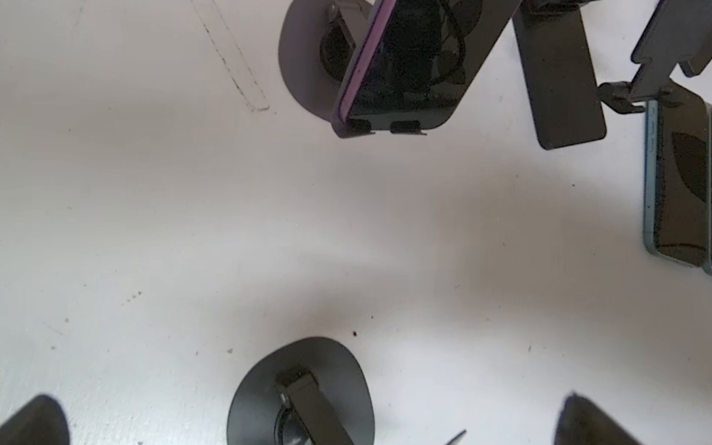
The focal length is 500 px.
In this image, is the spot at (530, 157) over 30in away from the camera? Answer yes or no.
No
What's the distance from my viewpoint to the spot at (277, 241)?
10.8in
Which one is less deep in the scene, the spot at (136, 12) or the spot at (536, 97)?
The spot at (136, 12)
